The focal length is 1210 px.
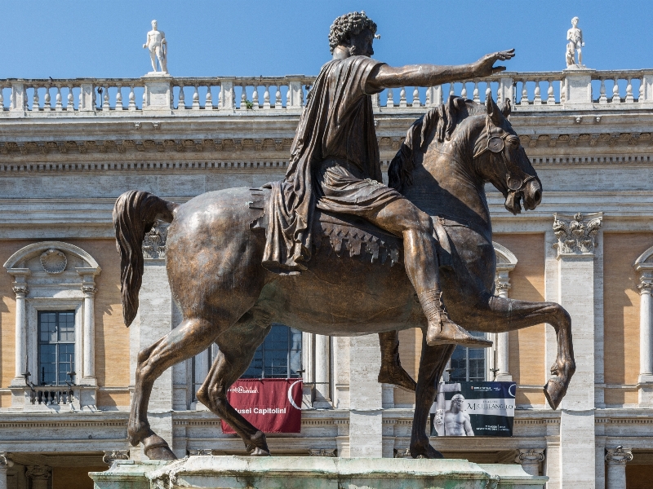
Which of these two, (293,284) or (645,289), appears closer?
(293,284)

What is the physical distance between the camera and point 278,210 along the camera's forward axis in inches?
275

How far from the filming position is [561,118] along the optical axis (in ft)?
84.9

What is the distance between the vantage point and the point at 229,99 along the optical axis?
88.6 feet

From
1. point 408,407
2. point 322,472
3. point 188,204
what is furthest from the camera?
point 408,407

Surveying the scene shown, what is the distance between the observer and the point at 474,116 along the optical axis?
7.32 metres

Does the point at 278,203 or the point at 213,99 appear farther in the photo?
the point at 213,99

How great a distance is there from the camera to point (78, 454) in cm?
2883

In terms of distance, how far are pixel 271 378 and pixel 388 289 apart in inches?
779

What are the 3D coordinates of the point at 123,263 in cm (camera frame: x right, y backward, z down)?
(-125, -741, 12)

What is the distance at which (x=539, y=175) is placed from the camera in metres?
26.5

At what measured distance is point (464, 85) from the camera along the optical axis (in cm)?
2683

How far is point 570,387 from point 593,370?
64 cm

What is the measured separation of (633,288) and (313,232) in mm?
20978

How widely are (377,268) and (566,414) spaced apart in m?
20.3

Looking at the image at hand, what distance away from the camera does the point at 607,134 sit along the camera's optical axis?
86.1ft

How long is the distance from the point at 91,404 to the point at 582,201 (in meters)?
11.7

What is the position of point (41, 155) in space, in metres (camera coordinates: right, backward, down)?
(-6.35, -26.71, -1.99)

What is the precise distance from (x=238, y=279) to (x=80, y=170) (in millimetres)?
20691

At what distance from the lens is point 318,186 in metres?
7.13

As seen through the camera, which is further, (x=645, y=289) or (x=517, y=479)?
(x=645, y=289)

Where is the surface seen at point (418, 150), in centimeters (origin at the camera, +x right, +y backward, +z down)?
(56, -738, -58)

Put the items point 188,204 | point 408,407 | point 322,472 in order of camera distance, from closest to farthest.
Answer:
1. point 322,472
2. point 188,204
3. point 408,407
